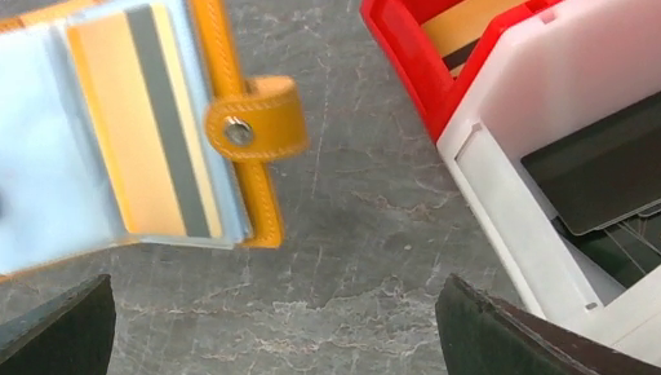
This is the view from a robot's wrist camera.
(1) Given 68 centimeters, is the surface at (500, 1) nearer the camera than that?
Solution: Yes
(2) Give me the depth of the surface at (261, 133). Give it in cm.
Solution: 17 centimeters
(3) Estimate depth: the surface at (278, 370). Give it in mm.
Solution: 274 millimeters
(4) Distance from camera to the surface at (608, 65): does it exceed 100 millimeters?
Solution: Yes
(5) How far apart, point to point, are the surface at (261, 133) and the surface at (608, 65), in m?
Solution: 0.17 meters
